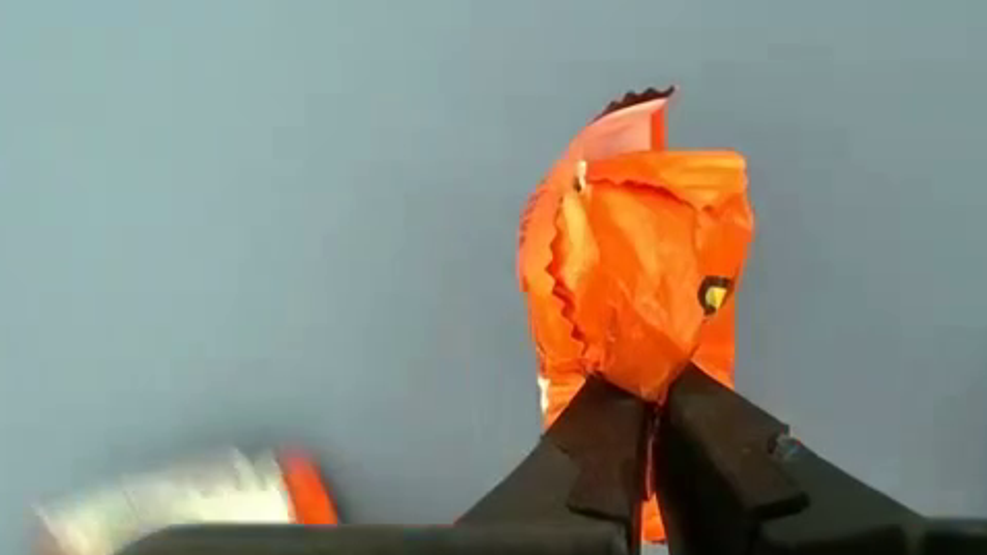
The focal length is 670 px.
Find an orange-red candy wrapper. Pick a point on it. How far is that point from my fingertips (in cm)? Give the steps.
Where the fingertips would meet: pixel (636, 392), depth ≈ 11.0 cm
Orange-red candy wrapper: pixel (636, 235), depth ≈ 8.8 cm
Forward = object depth − fingertip depth = 8.8 − 11.0 = -2.2 cm
Right of the fingertips ≈ -0.2 cm
Down from the fingertips ≈ -2.4 cm
Distance = √(forward² + right² + down²) = √((-2.2)² + (-0.2)² + (-2.4)²) = 3.3 cm
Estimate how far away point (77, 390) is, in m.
0.17
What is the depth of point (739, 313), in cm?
14.0
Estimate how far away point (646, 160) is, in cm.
9.1
